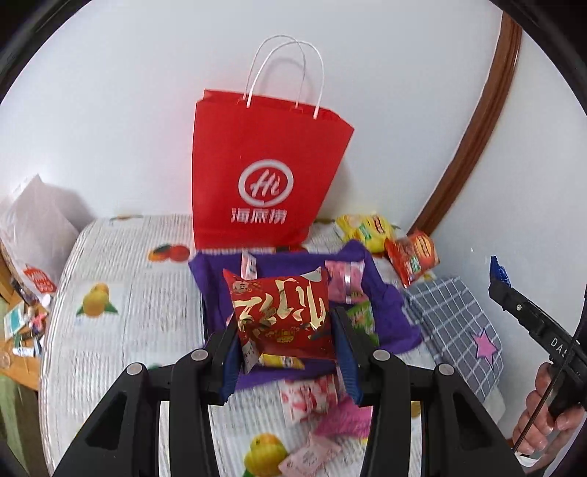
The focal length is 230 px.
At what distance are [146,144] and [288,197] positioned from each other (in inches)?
11.42

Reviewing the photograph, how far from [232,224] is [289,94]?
0.259 metres

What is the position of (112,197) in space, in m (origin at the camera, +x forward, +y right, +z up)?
(0.368, -0.386, 0.125)

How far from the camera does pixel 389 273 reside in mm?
492

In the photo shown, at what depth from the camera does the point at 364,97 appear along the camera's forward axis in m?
0.355

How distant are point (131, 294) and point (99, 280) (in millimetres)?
79

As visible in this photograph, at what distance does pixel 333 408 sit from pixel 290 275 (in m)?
0.243

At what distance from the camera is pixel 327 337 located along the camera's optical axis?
0.105 metres

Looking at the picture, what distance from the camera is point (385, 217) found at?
2.129 ft

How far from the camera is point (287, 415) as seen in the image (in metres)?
0.236

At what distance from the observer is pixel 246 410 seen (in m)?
0.232

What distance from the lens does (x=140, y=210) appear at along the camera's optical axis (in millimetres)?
416

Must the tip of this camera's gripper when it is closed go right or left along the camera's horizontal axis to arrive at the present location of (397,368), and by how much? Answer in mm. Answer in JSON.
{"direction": "right", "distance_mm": 39}

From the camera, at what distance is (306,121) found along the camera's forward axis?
10.41 inches

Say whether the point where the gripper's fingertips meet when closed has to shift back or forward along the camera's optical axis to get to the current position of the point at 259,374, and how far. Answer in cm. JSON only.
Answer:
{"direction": "forward", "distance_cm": 11.1}

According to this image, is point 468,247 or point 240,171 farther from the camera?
point 468,247

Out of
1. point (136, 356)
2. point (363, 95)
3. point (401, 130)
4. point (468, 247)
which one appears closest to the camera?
point (136, 356)

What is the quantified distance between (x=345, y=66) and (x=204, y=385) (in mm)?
476

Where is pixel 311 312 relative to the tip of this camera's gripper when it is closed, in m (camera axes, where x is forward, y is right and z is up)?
(-0.029, 0.010, 0.008)

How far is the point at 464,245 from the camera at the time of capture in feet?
1.807

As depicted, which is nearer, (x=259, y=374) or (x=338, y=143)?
(x=259, y=374)

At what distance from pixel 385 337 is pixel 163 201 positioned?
1.688 feet

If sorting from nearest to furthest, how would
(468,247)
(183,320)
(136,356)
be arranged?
(136,356) < (183,320) < (468,247)

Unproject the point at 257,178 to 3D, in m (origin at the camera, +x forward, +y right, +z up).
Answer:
(0.318, -0.047, 0.112)

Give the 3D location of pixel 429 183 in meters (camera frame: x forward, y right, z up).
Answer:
(0.582, 0.439, 0.223)

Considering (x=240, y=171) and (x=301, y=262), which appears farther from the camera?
(x=301, y=262)

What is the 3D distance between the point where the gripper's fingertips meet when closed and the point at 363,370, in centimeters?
6.7
